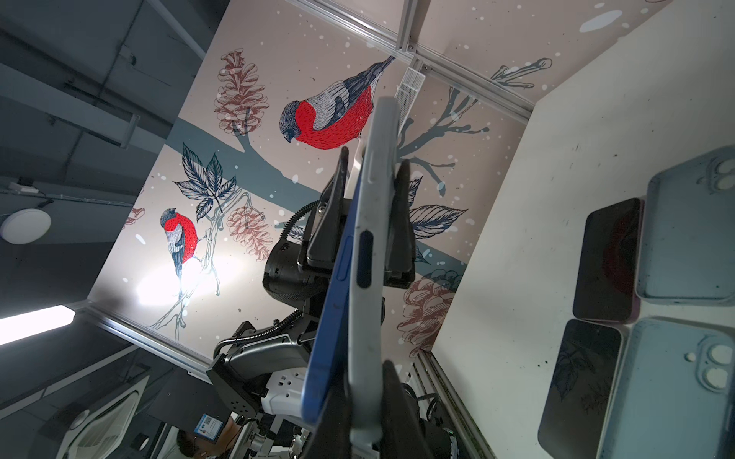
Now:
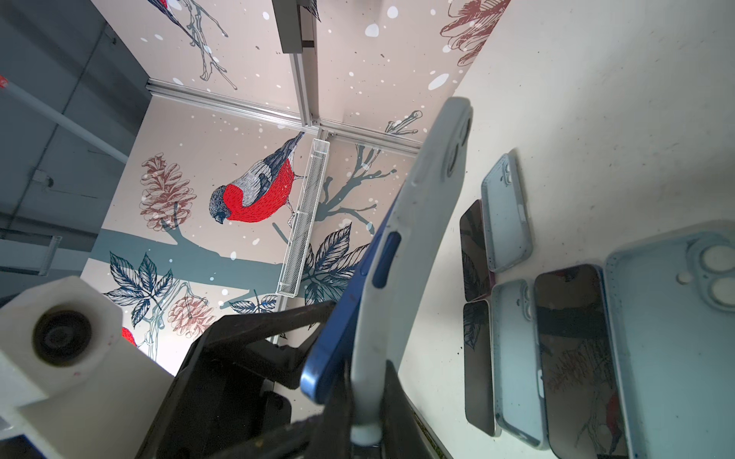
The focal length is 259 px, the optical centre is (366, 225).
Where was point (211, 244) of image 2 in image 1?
[276, 160]
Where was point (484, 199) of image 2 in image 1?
[651, 200]
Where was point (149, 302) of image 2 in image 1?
[213, 202]
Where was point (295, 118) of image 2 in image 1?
[390, 37]
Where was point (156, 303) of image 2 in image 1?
[218, 204]
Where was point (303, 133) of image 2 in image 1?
[393, 59]
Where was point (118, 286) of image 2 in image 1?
[188, 178]
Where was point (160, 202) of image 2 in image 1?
[234, 103]
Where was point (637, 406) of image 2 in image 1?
out of view
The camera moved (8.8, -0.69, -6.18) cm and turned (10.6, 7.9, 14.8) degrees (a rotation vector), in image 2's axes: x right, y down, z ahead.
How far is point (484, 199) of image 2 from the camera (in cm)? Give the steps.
Match in image 1: (651, 200)
Lens distortion: small
Without the rotation = (651, 200) rotated by (-10.6, -7.9, -14.8) degrees = (570, 190)
Parallax in x = 570 - 484 = 86 px
Pixels from centre = 570 - 366 = 204 px
Depth = (focal length * move right - pixels from centre * move ahead) / parallax = (259 * 8.8 - 204 * (-6.18)) / 86 = (2279.2 - (-1260.72)) / 86 = 3539.92 / 86 = 41.2 cm
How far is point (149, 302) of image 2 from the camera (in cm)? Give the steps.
Match in image 1: (213, 202)
Lens distortion: small
Without the rotation = (213, 202) rotated by (-10.6, -7.9, -14.8) degrees = (163, 299)
Parallax in x = 163 - 149 = 14 px
Pixels from centre = 163 - 366 = -203 px
Depth = (focal length * move right - pixels from centre * move ahead) / parallax = (259 * 8.8 - (-203) * (-6.18)) / 14 = (2279.2 - 1254.54) / 14 = 1024.66 / 14 = 73.2 cm
